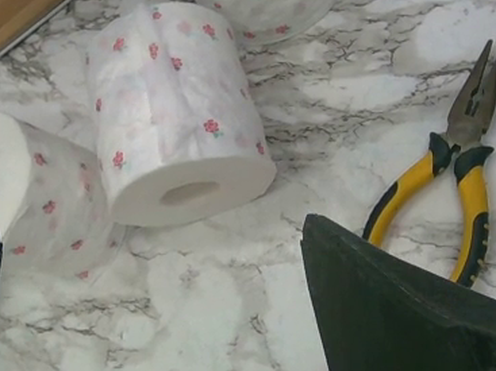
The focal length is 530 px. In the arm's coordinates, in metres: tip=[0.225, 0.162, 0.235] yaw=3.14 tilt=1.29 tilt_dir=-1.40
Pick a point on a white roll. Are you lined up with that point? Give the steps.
White roll: at (183, 150)
Spot straight below the gripper: (343, 303)
Error right in the image ≈ -0.052 m
Error up in the image ≈ 0.077 m
Image right, in the arm's axes = (cos(yaw), sin(yaw)) = (cos(3.14), sin(3.14)) = (-1.000, 0.002)
Image up, in the arm's axes = (-sin(yaw), cos(yaw)) = (-0.002, -1.000)
Move = error right × image right + error up × image up = -0.052 × (-1.000, 0.002) + 0.077 × (-0.002, -1.000) = (0.052, -0.077) m
Goal = tip + move = (0.225, 0.162) + (0.052, -0.077) = (0.277, 0.085) m
Length of the move = √(0.052² + (-0.077)²) = 0.093 m
Lined up (within 0.02 m)? 0.093 ≥ 0.02, so no
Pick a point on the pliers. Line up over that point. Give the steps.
Pliers: at (470, 113)
Spot straight below the gripper: (343, 303)
Error right in the image ≈ 0.091 m
Error up in the image ≈ 0.101 m
Image right, in the arm's axes = (cos(yaw), sin(yaw)) = (cos(3.14), sin(3.14)) = (-1.000, 0.002)
Image up, in the arm's axes = (-sin(yaw), cos(yaw)) = (-0.002, -1.000)
Move = error right × image right + error up × image up = 0.091 × (-1.000, 0.002) + 0.101 × (-0.002, -1.000) = (-0.091, -0.101) m
Goal = tip + move = (0.225, 0.162) + (-0.091, -0.101) = (0.134, 0.061) m
Length of the move = √((-0.091)² + (-0.101)²) = 0.136 m
Already lined up (within 0.02 m)? 0.136 ≥ 0.02, so no
